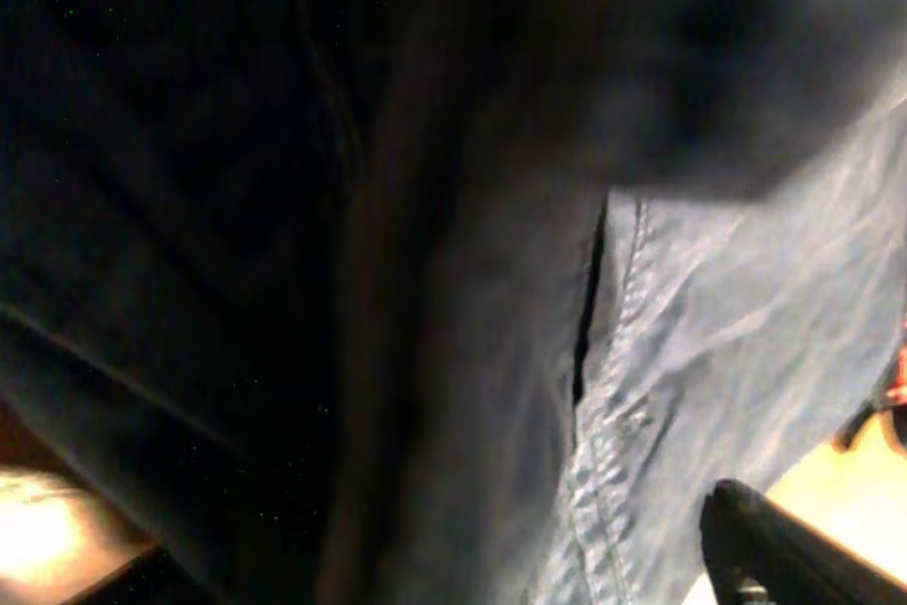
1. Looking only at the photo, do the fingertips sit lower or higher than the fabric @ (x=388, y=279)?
Lower.
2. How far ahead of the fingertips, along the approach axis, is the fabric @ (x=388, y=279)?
About 0.7 centimetres.
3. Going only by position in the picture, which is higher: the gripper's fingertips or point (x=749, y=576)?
The gripper's fingertips.
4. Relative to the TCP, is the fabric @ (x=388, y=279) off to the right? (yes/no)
No.
